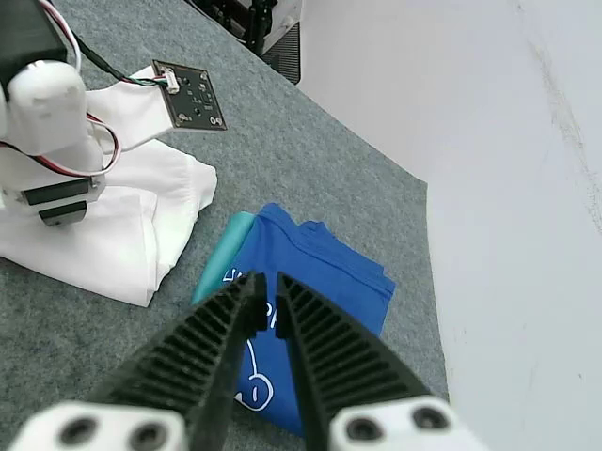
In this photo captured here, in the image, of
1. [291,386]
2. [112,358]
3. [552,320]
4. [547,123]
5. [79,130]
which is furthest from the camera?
[547,123]

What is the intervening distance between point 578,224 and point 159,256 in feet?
1.62

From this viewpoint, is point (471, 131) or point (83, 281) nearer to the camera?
point (83, 281)

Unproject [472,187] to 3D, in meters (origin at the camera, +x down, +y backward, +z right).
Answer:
(-0.051, -0.671, 0.277)

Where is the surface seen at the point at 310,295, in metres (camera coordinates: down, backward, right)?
(0.022, -0.122, 0.004)

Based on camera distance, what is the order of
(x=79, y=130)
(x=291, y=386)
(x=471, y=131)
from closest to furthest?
(x=79, y=130) → (x=291, y=386) → (x=471, y=131)

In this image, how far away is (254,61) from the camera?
1.768 feet

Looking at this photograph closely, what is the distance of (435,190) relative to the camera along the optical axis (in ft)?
2.39

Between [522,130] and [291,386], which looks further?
[522,130]

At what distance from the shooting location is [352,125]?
3.343 feet

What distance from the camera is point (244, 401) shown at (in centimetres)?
31.5

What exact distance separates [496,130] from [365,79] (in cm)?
45.3

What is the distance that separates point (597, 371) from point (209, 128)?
0.47 m

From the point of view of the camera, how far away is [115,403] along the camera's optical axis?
8.0 cm

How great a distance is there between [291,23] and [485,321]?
55.94 inches

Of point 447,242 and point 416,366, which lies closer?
point 416,366

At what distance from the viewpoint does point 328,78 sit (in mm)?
1216

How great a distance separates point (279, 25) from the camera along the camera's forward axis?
1.73 m

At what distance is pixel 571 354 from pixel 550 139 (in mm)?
297

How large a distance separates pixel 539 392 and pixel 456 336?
121 mm

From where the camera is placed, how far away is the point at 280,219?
1.308 feet

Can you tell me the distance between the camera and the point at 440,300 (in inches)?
24.74

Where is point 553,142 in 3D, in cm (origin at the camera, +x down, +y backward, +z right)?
(-10.9, -60.0, 36.0)
